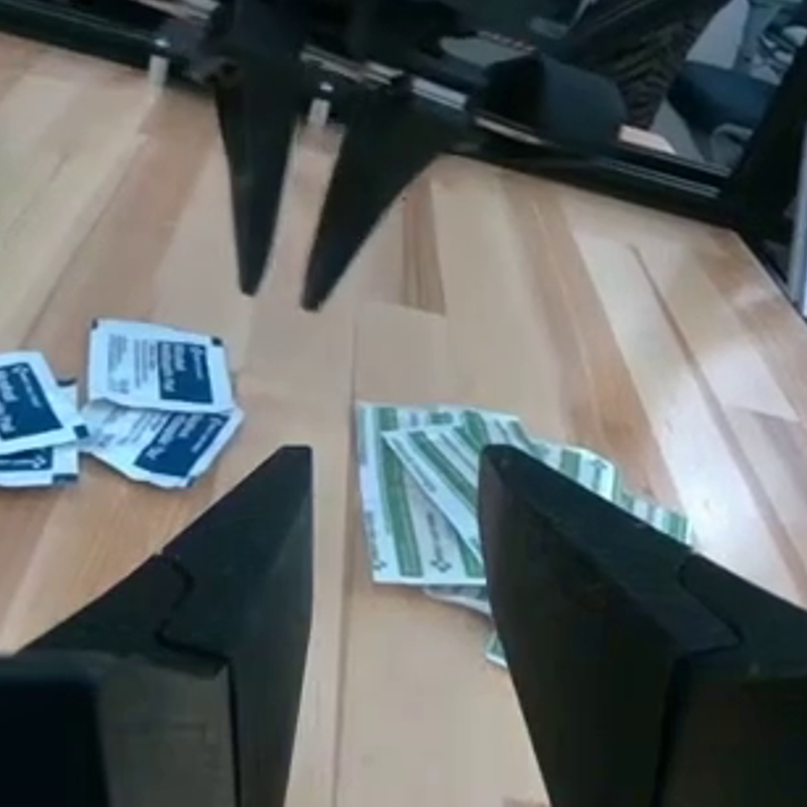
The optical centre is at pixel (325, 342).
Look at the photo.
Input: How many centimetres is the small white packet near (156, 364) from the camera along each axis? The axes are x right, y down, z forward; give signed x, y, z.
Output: [-6.0, 0.8, 30.8]
